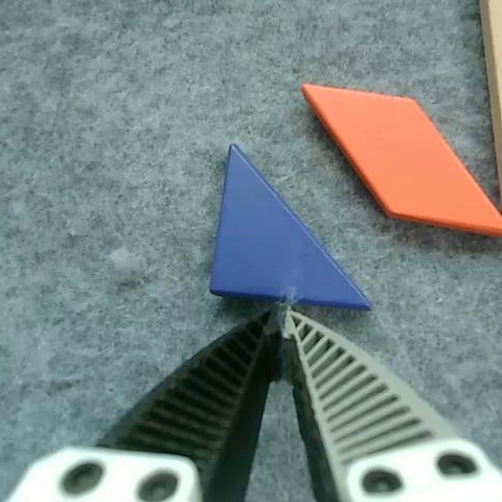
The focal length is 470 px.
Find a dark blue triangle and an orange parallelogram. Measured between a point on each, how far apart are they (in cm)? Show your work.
Dark blue triangle: at (268, 252), depth: about 13.3 cm
Orange parallelogram: at (403, 161), depth: about 13.4 cm
Offset in the image plane: about 4.6 cm
Depth offset = 13.4 - 13.3 = 0.1 cm
Distance = sqrt(offset in the image plane^2 + depth offset^2) = sqrt(4.6^2 + 0.1^2) = 4.6 cm
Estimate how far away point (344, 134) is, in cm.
13.7
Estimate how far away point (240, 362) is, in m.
0.107
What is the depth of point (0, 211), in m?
0.155
